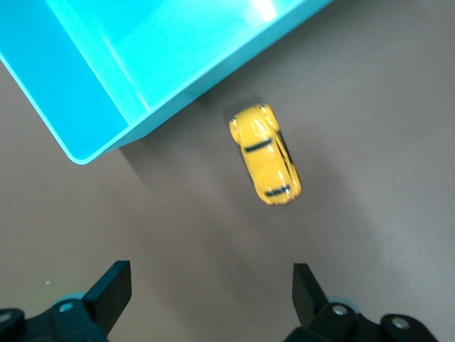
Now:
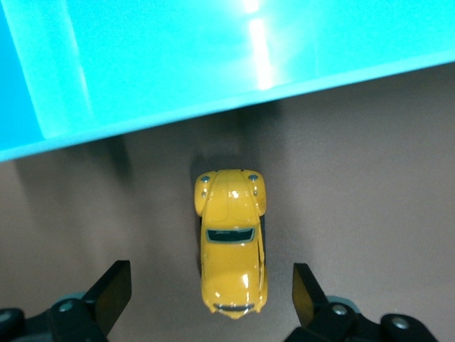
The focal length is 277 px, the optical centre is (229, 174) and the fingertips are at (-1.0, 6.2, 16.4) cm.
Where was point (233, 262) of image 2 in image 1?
[265, 161]
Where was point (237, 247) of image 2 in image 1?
[264, 151]
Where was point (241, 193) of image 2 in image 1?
[257, 118]
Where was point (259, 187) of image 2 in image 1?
[267, 111]
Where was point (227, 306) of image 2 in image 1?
[272, 190]
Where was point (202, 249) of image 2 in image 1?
[246, 161]
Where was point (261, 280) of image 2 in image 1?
[290, 169]
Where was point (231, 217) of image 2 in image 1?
[255, 135]
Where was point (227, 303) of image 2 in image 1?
[271, 188]
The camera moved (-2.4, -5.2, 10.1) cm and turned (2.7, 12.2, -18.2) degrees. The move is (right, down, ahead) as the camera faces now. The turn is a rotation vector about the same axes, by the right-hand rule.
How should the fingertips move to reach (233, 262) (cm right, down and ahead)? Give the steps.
Same point in image 1: (265, 161)
Lens distortion: small
Without the rotation = (265, 161) rotated by (-2.7, -12.2, 18.2) degrees = (207, 176)
Shift in y = 176 − 262 = -86 px
Pixels from centre = 176 − 174 = 2 px
Depth = (focal length × move down − pixels from centre × move ahead) / shift = (277 × (-5.2) − 2 × 10.1) / (-86) = (-1440.4 − 20.2) / (-86) = -1460.6 / (-86) = 17.0 cm
Right of the camera = (x − centre x) × depth / focal length = (233 − 229) × 17.0 / 277 = 0.2 cm
Down from the camera = (y − centre y) × depth / focal length = (262 − 174) × 17.0 / 277 = 5.4 cm
Offset = (right, down, depth) − fingertips = (0.2, 5.4, 17.0) − (-1.0, 6.2, 16.4) = (1.2, -0.8, 0.6) cm
Between the fingers? maybe
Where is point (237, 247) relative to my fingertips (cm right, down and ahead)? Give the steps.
Same point in image 1: (264, 151)
Lens distortion: small
Without the rotation = (264, 151) rotated by (-2.7, -12.2, 18.2) degrees = (209, 167)
Shift in y = 167 − 247 = -80 px
Pixels from centre = 167 − 174 = -7 px
Depth = (focal length × move down − pixels from centre × move ahead) / shift = (277 × (-5.2) − (-7) × 10.1) / (-80) = (-1440.4 − (-70.7)) / (-80) = -1369.7 / (-80) = 17.1 cm
Right of the camera = (x − centre x) × depth / focal length = (237 − 229) × 17.1 / 277 = 0.5 cm
Down from the camera = (y − centre y) × depth / focal length = (247 − 174) × 17.1 / 277 = 4.5 cm
Offset = (right, down, depth) − fingertips = (0.5, 4.5, 17.1) − (-1.0, 6.2, 16.4) = (1.5, -1.7, 0.7) cm
Between the fingers? maybe
